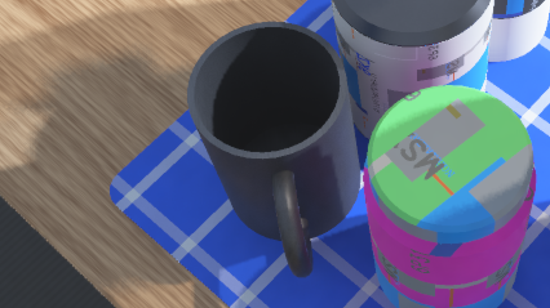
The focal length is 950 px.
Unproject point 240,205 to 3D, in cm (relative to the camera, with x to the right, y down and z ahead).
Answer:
(-1.6, 2.5, 46.7)

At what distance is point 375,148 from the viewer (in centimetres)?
37.1

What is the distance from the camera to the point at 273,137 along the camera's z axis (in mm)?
512

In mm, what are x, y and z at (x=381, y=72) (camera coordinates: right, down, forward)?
(48, -37, 431)

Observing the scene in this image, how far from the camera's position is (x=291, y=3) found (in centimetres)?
55.8

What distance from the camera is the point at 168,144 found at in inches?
20.60

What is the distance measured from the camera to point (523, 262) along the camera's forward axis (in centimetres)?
46.2

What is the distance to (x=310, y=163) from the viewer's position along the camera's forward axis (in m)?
0.418

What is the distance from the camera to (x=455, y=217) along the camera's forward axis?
0.352m

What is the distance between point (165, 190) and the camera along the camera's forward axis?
0.511 metres
